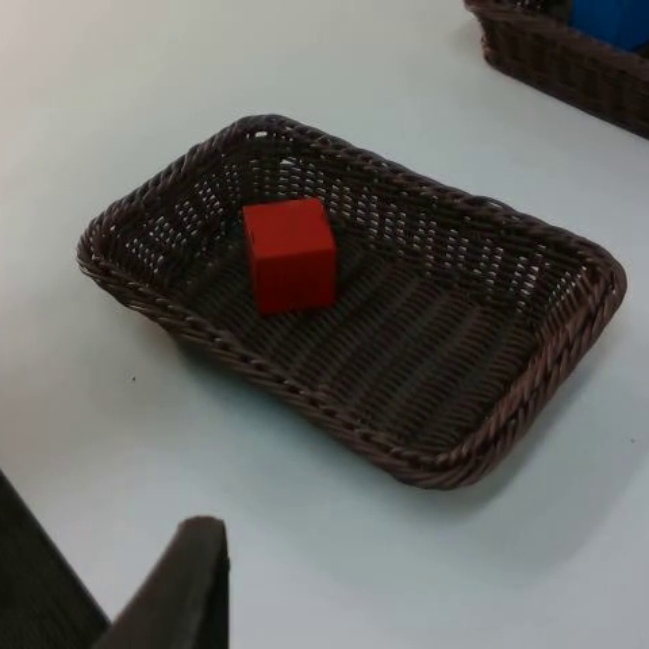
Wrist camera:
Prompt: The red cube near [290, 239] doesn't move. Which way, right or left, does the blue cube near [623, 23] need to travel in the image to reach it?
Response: Left

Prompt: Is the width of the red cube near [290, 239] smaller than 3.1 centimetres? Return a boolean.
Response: False

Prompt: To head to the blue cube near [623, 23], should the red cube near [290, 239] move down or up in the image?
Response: Up

